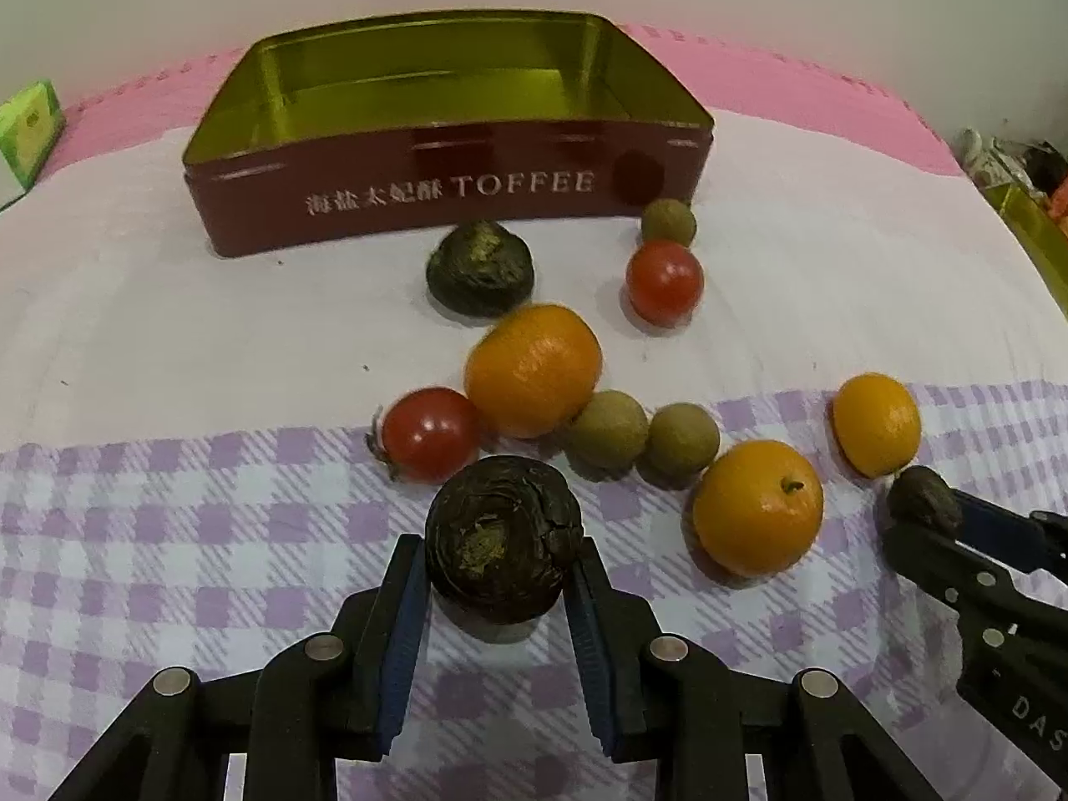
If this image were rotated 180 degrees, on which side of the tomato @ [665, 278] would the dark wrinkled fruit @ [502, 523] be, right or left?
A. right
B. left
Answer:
A
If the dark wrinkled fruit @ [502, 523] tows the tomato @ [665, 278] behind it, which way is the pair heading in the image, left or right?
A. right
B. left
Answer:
B
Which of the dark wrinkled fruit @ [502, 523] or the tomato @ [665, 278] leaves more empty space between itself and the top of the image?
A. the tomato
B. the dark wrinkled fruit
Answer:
B
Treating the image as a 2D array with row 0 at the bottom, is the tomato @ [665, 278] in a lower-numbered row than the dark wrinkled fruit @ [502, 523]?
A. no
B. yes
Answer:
A
